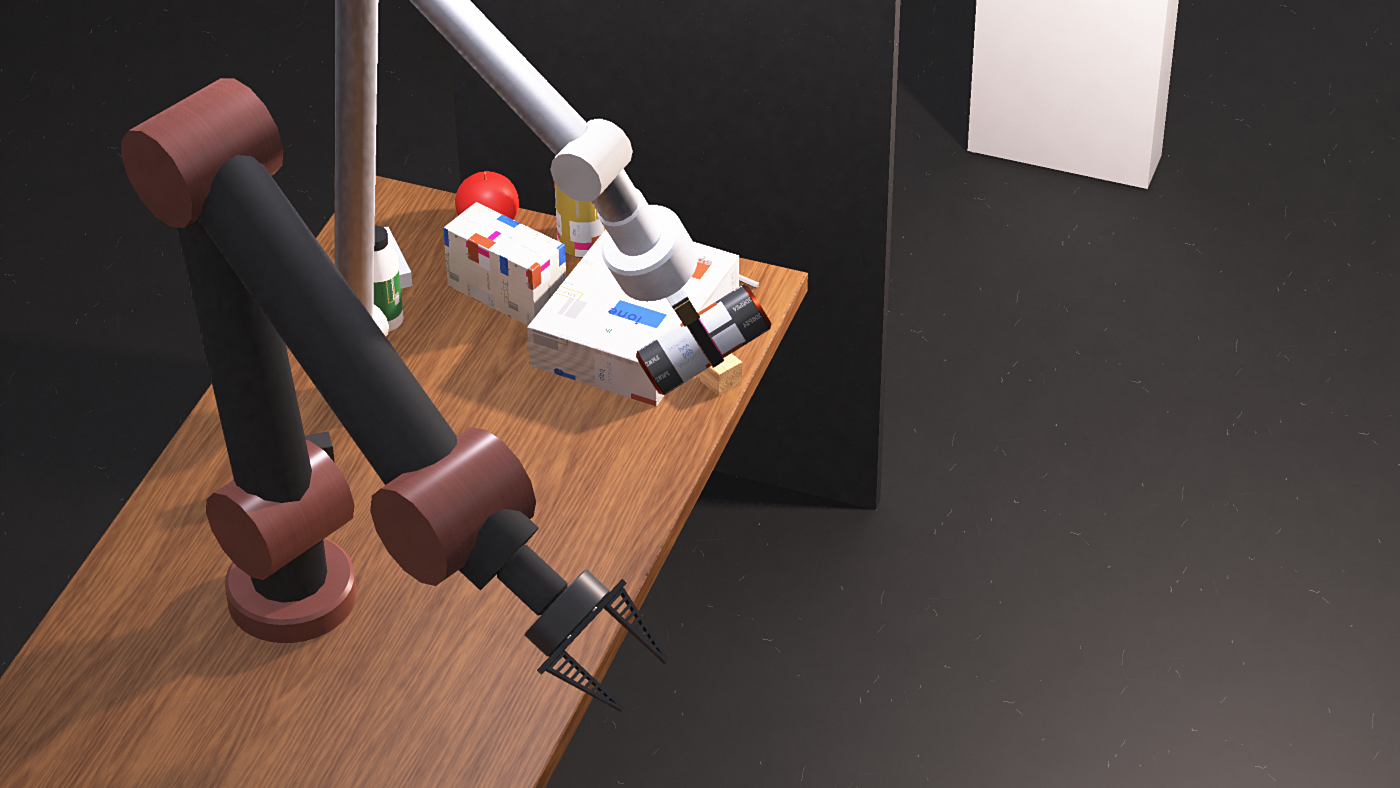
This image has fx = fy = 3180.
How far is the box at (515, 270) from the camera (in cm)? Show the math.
Actual size ≈ 14.4 cm
Edge pixels: (444, 235), (556, 290)
Size in the image = sqrt((556 - 444)^2 + (290 - 235)^2) = 125 px
Distance from the camera = focal length * actual size / size in the image = 3180 * 14.4 / 125 = 366.3 cm
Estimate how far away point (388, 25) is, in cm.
518.0
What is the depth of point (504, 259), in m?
3.590
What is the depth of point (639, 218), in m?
3.028
